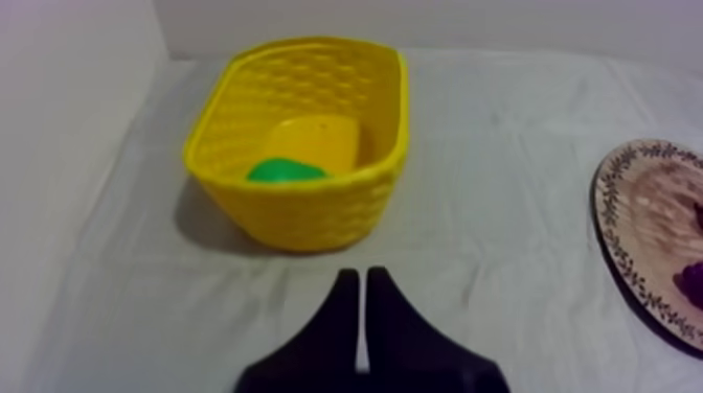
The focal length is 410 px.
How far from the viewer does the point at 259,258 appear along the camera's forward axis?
38.9 cm

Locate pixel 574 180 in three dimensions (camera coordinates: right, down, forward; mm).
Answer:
(270, -24, 435)

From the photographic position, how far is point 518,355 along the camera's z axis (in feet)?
1.009

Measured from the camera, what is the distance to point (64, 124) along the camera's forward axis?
0.391 metres

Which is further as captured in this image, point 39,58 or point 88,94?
point 88,94

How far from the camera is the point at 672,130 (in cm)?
49.4

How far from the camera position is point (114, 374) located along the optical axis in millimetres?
304

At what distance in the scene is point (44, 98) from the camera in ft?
1.147

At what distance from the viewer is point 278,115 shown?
50.1cm

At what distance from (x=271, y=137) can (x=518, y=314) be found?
1.148 feet

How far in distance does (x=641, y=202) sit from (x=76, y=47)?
726 mm

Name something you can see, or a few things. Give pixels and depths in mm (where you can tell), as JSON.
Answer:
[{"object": "green pear", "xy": [288, 169]}, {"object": "yellow basket", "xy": [302, 203], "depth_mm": 308}]

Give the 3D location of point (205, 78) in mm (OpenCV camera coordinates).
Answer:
(-238, -198, 611)

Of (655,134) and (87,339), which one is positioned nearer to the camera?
(87,339)

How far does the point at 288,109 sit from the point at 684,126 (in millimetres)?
640

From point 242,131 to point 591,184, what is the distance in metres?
0.421

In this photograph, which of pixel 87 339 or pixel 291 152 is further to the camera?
pixel 291 152

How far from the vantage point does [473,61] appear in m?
0.612
